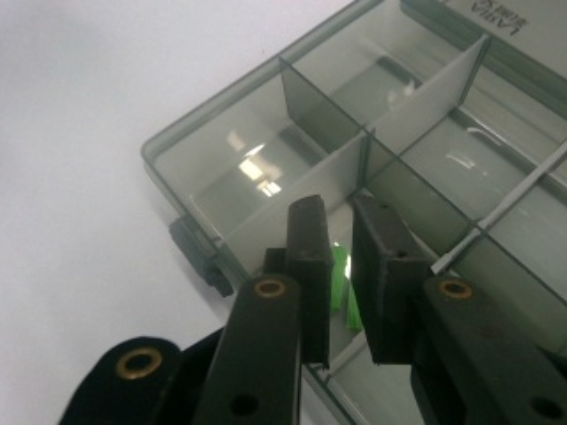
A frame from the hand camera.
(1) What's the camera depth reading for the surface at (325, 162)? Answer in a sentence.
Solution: The surface at (325, 162) sits about 12.7 cm away.
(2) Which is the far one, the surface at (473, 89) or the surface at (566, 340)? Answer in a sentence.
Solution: I think the surface at (473, 89).
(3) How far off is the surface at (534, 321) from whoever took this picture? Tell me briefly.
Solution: Roughly 11.9 cm from the viewpoint.
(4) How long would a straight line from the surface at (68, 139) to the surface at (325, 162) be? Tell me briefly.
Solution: Approximately 14.6 cm.
